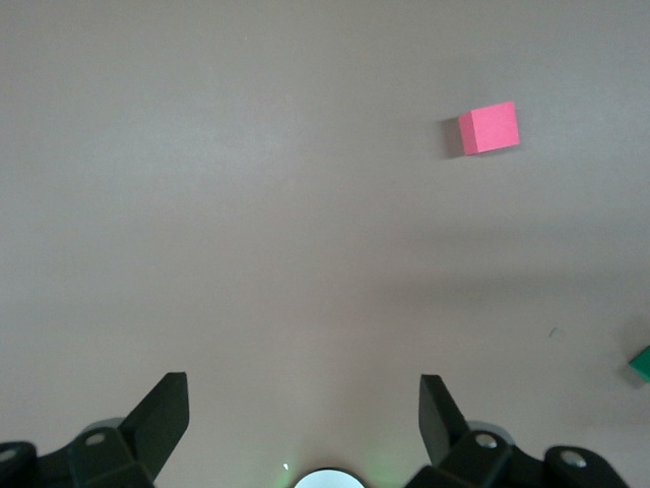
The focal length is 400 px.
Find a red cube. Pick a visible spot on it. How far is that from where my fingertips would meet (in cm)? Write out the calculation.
Where the fingertips would meet: at (303, 397), depth ≈ 16.4 cm
Red cube: at (489, 127), depth ≈ 54.5 cm
Ahead = object depth - fingertip depth = 54.5 - 16.4 = 38.1 cm
Right of the fingertips ≈ 23.4 cm
Down from the fingertips ≈ -23.0 cm
Distance = sqrt(ahead^2 + right^2 + down^2) = sqrt(38.1^2 + 23.4^2 + (-23.0)^2) = 50.3 cm
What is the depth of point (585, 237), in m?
0.625
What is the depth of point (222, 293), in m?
0.664
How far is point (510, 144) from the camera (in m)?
0.548
